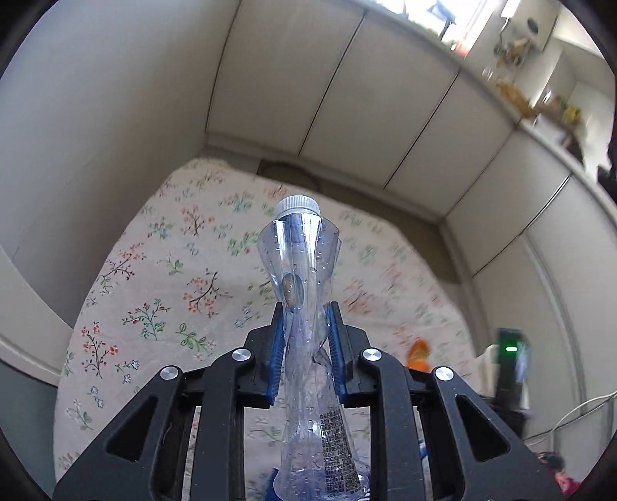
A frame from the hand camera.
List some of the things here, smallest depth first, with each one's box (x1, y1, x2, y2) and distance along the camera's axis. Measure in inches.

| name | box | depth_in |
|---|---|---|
| orange object | [407, 338, 431, 372] | 11.5 |
| white cabinet | [302, 13, 458, 187] | 24.9 |
| white cabinet | [386, 74, 514, 216] | 28.1 |

